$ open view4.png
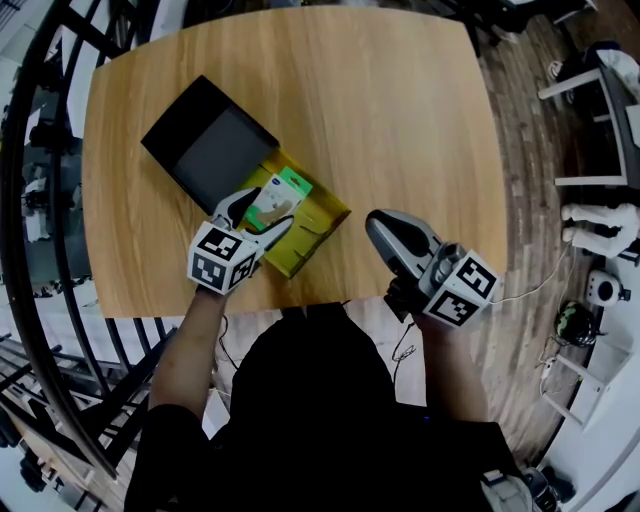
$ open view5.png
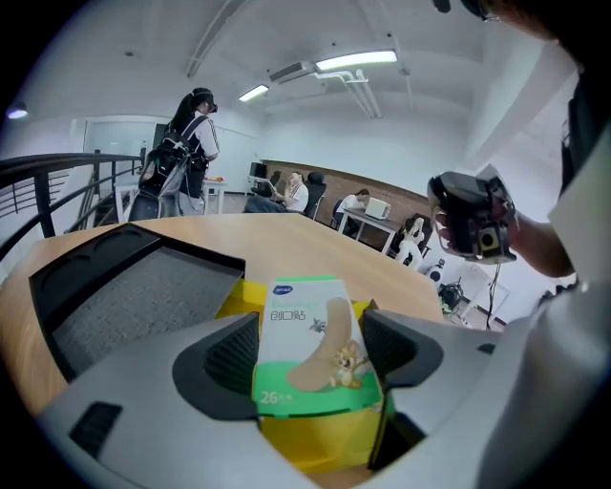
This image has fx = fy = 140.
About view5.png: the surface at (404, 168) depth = 7.4 ft.
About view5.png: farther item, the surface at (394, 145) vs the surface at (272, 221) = The surface at (394, 145).
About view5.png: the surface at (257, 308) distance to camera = 0.7 ft.
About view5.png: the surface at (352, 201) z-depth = 8.3 ft.
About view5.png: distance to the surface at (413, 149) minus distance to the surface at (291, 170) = -6.4 ft.
